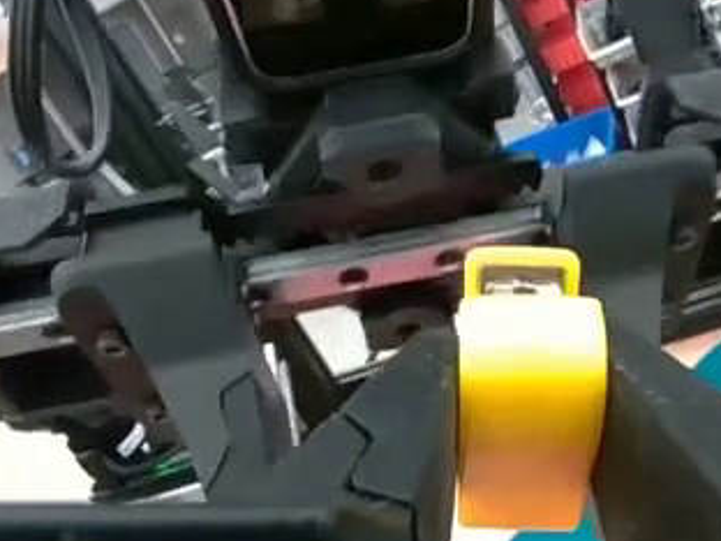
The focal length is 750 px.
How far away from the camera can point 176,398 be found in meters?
0.13

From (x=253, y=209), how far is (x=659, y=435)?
9.9cm

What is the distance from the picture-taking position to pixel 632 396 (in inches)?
3.06

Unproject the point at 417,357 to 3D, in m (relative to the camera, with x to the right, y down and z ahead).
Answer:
(0.007, 0.010, 0.089)

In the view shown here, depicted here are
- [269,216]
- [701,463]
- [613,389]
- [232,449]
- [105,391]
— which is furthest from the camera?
[105,391]

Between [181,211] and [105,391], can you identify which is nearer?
[181,211]

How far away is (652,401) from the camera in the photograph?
0.243 ft

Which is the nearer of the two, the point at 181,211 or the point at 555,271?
the point at 555,271

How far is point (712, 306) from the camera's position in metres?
0.49

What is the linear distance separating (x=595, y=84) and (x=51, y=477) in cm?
245.8

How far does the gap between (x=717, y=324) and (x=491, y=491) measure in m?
0.46

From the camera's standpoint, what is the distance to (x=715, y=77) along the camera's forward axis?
0.464 feet

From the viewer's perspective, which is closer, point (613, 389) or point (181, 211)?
point (613, 389)

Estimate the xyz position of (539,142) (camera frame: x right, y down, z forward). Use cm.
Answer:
(59.8, -42.7, 241.1)

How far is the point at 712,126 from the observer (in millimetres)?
141

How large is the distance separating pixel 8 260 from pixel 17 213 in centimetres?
1.0

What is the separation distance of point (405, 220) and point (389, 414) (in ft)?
0.29

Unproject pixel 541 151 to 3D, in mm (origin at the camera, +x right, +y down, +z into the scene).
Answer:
(602, -394, 2398)

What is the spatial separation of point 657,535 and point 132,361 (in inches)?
4.21

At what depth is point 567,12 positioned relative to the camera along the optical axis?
227.6 centimetres

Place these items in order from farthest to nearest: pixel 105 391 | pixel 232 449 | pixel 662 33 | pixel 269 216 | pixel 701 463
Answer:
pixel 662 33
pixel 105 391
pixel 269 216
pixel 232 449
pixel 701 463

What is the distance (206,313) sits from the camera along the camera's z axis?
13.6cm

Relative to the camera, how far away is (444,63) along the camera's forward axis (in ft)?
0.48
